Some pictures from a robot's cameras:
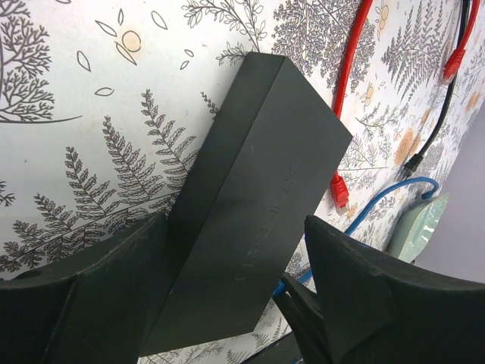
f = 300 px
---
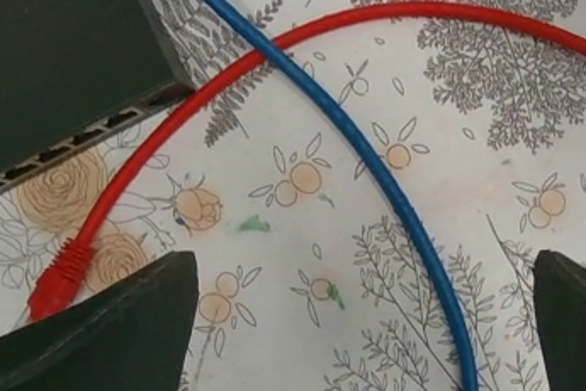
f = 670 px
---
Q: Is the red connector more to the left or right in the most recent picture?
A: Left.
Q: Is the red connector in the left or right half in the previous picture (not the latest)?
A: Right.
